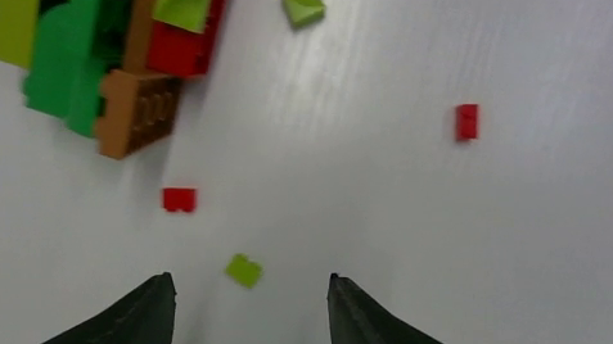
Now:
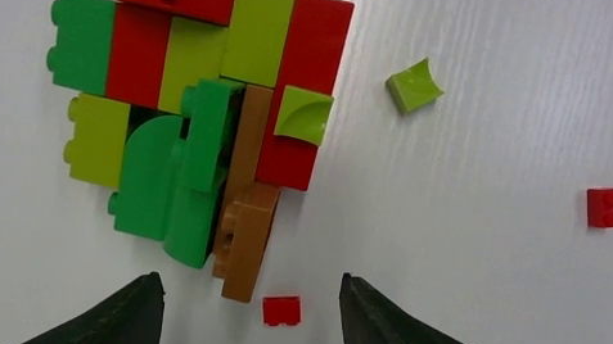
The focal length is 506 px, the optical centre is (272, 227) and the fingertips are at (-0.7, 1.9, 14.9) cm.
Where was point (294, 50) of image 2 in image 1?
out of view
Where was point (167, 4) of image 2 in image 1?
out of view
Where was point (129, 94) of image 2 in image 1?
out of view
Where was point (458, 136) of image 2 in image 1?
[343, 51]
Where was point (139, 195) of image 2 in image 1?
[47, 76]
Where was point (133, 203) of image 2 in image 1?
[42, 83]
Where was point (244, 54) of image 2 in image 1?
out of view
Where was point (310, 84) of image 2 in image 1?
out of view
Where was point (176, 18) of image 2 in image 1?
out of view
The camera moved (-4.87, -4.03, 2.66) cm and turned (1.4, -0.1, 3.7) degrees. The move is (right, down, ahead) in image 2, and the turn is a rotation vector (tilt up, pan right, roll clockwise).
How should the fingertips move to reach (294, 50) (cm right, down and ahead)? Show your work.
Same point in image 1: out of view, so can't triangulate
Depth ~ 16.5 cm
Right of the camera = (x - centre x) * depth / focal length = (294 - 272) * 16.5 / 506 = 0.7 cm
Down from the camera = (y - centre y) * depth / focal length = (50 - 227) * 16.5 / 506 = -5.8 cm
From the fingertips = (right, down, depth) - fingertips = (0.7, -5.8, 16.5) - (-0.7, 1.9, 14.9) = (1.4, -7.7, 1.6) cm
If I closed now, would that point be between the fingertips? no
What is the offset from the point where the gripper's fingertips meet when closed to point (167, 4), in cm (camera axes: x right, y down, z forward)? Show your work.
Same point in image 1: out of view, so can't triangulate
Depth ~ 16.0 cm
Right of the camera = (x - centre x) * depth / focal length = (167 - 272) * 16.0 / 506 = -3.3 cm
Down from the camera = (y - centre y) * depth / focal length = (4 - 227) * 16.0 / 506 = -7.1 cm
From the fingertips = (right, down, depth) - fingertips = (-3.3, -7.1, 16.0) - (-0.7, 1.9, 14.9) = (-2.6, -9.0, 1.1) cm
If I closed now, would that point be between the fingertips? no
